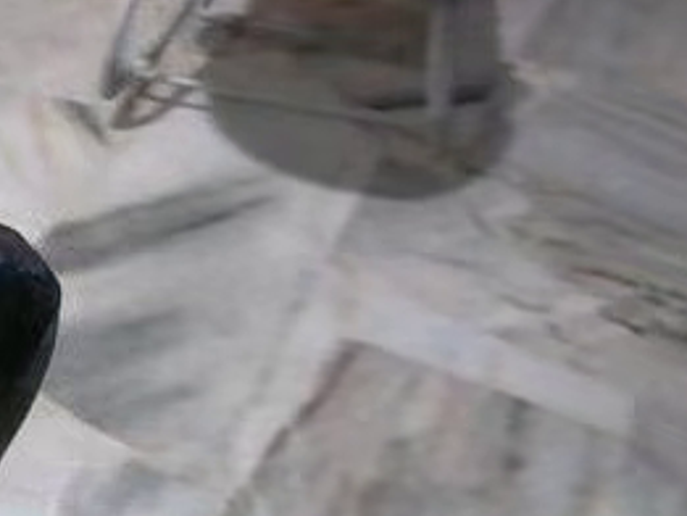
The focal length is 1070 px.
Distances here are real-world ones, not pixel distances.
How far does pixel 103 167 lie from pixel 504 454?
61.2 centimetres

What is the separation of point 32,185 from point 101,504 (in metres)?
0.473

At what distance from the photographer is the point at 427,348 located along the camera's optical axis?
1.170 metres

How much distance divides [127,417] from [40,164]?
42.4cm

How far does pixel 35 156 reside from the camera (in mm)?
1336

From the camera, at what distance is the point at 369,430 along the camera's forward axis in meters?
1.078

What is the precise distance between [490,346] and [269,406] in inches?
10.24

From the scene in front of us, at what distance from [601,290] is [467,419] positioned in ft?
0.895

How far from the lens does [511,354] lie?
1.178 m

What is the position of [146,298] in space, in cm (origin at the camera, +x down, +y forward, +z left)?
(4.5, 117.8, 21.9)

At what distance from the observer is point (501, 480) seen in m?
1.052

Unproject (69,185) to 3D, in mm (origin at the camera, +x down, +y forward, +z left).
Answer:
(-89, 1304, 338)

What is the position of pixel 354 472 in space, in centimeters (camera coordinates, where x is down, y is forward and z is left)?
(20.4, 103.8, -0.9)

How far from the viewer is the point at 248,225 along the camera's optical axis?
1.287 metres

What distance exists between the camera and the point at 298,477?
1.025 meters

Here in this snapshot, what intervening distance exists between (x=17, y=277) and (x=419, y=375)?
3.479 ft

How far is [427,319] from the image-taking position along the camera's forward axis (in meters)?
1.204

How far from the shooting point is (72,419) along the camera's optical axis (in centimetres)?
104.2
